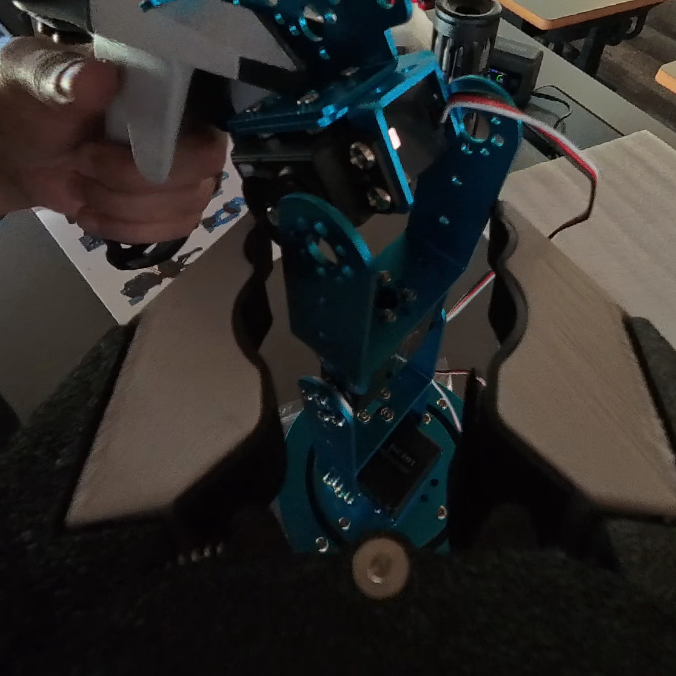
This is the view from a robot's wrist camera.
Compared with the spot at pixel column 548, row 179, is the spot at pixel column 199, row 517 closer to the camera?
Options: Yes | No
Yes

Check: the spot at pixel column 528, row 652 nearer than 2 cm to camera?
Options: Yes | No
No

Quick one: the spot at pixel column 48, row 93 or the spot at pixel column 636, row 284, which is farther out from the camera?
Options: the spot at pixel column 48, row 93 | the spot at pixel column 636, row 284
the spot at pixel column 636, row 284

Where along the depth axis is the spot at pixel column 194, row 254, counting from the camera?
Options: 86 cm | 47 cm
47 cm

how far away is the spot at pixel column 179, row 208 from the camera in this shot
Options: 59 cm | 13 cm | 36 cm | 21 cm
21 cm

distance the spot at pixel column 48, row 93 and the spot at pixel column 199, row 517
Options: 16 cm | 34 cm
16 cm

